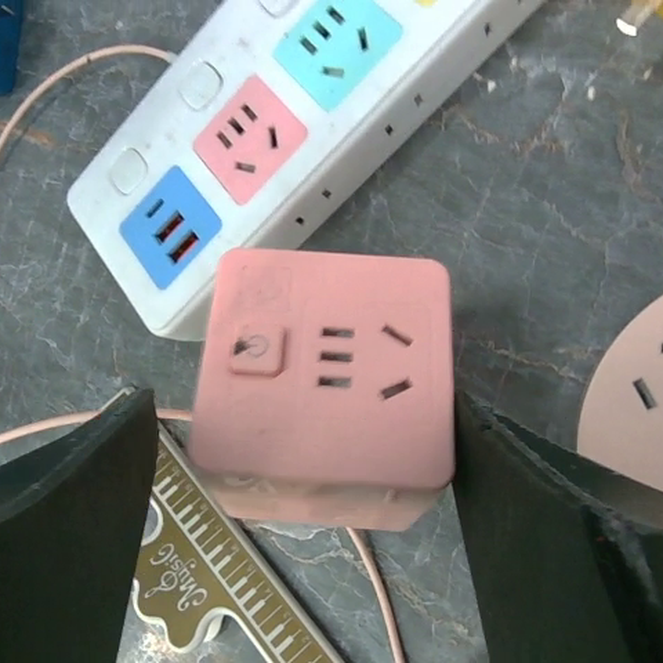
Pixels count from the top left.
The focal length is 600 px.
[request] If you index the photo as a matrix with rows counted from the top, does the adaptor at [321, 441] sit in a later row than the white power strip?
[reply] yes
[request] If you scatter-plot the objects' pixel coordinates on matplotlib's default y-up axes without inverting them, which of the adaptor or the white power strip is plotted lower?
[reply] the white power strip
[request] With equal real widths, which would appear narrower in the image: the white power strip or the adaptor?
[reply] the white power strip
